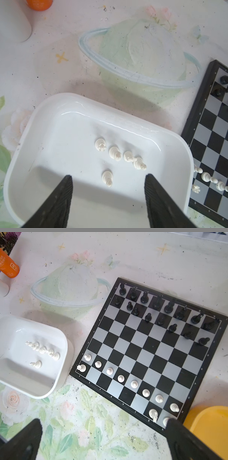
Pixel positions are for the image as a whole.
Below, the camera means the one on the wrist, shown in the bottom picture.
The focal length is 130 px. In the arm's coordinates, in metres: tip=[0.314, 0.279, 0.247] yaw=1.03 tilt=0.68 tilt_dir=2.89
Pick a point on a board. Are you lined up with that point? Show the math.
Board: at (152, 346)
Spot straight below the gripper: (123, 391)
Gap right in the picture ≈ 0.073 m
Gap up in the picture ≈ 0.100 m
Picture right, in the arm's axes = (cos(yaw), sin(yaw)) = (cos(1.03), sin(1.03)) = (0.515, 0.857)
Picture up, in the arm's axes = (-sin(yaw), cos(yaw)) = (-0.857, 0.515)
Move = gap right × picture right + gap up × picture up = 0.073 × (0.515, 0.857) + 0.100 × (-0.857, 0.515) = (-0.048, 0.114) m
Target = tip + move = (0.314, 0.279) + (-0.048, 0.114) = (0.266, 0.393) m
Length of the move = √((-0.048)² + 0.114²) = 0.124 m
Lined up (within 0.02 m)? 0.124 ≥ 0.02, so no
